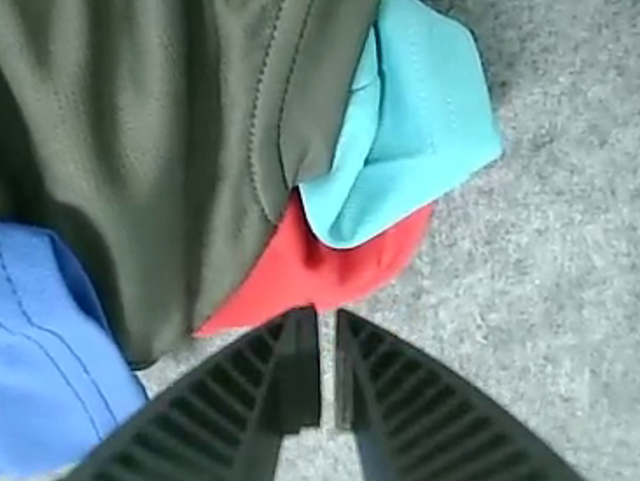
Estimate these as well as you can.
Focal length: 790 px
- Does the gap between the lens and the point at (567, 27) exceed 0.1 m?
(1) Yes
(2) No
- (1)
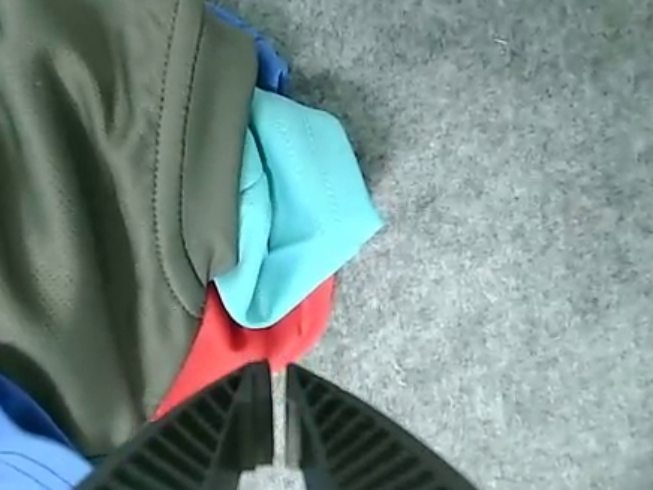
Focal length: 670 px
- Does the gap between the lens and the point at (471, 331) exceed 0.3 m?
(1) No
(2) Yes
- (1)
